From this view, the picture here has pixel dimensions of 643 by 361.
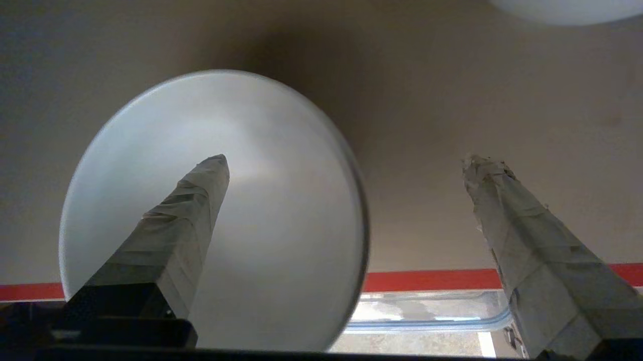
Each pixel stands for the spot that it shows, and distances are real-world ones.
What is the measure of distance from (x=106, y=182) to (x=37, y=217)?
4.43 inches

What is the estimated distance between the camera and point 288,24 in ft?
0.633

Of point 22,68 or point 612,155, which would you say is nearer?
point 612,155

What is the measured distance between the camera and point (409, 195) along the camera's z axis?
0.544ft

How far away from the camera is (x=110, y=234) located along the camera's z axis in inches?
5.50

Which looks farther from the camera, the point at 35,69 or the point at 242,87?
the point at 35,69

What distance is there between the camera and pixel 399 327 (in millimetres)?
329

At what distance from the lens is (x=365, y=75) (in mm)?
179

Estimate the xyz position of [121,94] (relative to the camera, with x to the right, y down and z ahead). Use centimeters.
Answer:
(-12.8, -5.5, 20.4)

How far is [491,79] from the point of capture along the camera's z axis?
165 mm

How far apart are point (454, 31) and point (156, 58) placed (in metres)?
0.179

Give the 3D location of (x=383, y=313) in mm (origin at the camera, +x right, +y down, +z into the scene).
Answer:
(63, 140, 341)

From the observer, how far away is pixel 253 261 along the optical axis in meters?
0.166

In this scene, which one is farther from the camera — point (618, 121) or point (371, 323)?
point (371, 323)

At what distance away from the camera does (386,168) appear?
0.170m

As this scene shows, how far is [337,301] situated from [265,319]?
41 millimetres

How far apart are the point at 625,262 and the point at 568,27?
4.49 inches
